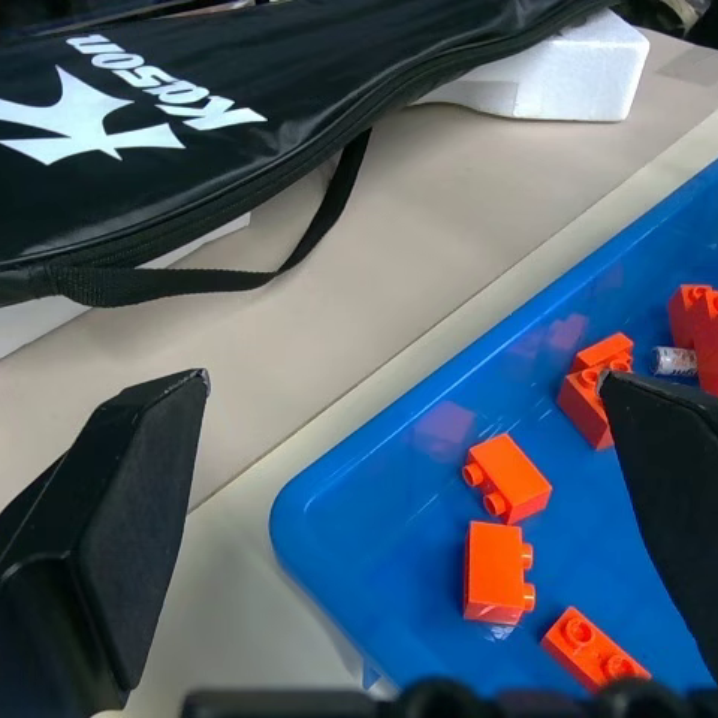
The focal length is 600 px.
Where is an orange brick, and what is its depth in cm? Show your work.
Pixel: (575, 642)
Endpoints: (578, 678), (611, 639)
Size in pixels = √((611 - 578)² + (678 - 639)²) = 51 px
True size ≈ 1.6 cm
Depth = focal length · true size / size in pixels = 600 · 1.6 / 51 = 18.8 cm
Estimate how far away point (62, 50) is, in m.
0.331
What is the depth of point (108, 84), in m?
0.303
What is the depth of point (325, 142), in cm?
28.3
